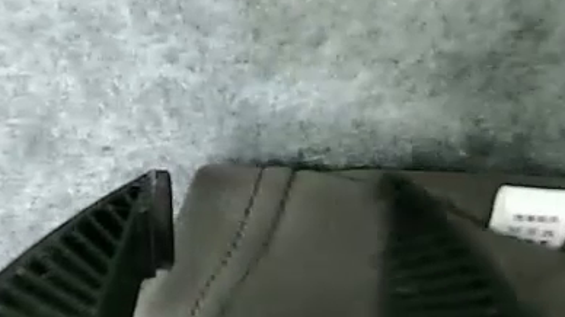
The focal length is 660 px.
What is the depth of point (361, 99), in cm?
14.7
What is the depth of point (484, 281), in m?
0.097
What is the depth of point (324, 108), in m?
0.149
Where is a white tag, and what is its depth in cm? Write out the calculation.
Position in the image: (529, 214)
Edges: (527, 241), (539, 188)
Span in pixels = √((539 − 527)² + (241 − 188)²) = 54 px
True span ≈ 1.2 cm
Depth = focal length × true span / span in pixels = 660 × 1.2 / 54 = 14.7 cm
